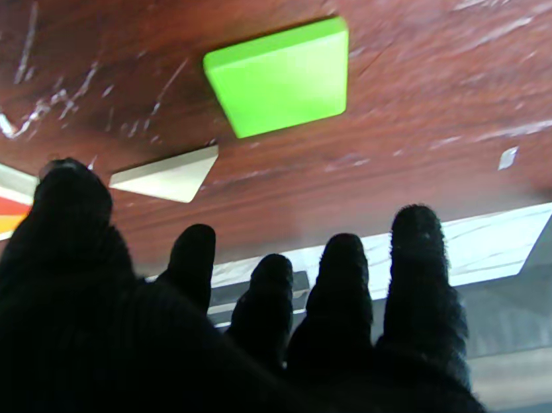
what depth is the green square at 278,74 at Roughly 5.2 in from the viewpoint.
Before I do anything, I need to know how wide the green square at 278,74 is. It measures about 1.9 in.
